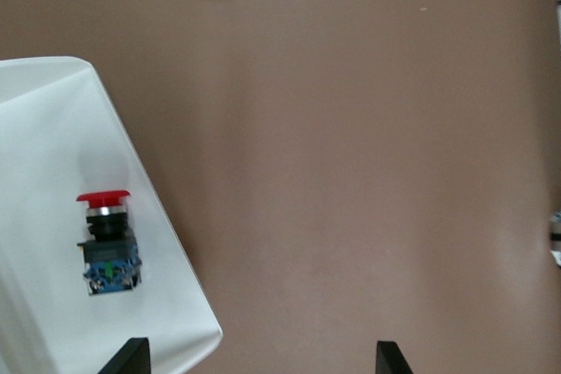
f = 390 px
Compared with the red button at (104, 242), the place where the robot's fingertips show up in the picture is lower.
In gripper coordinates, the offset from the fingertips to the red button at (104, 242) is 13.5 cm to the left, 1.9 cm up and 14.1 cm forward.
